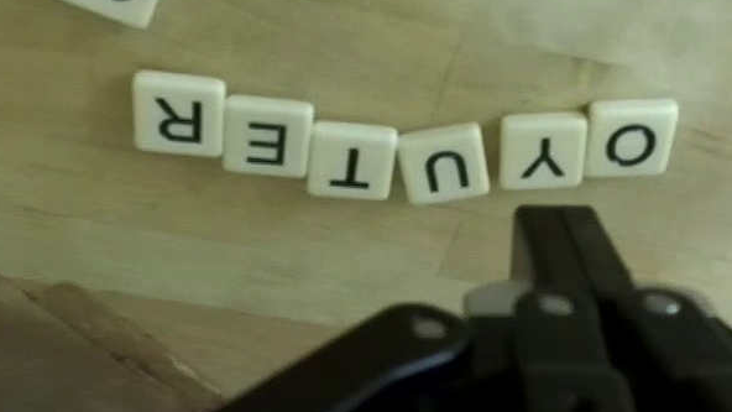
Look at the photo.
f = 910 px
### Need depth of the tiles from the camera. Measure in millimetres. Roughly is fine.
The distance from the camera to the tiles comes out to 195 mm.

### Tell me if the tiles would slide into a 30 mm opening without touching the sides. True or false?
true

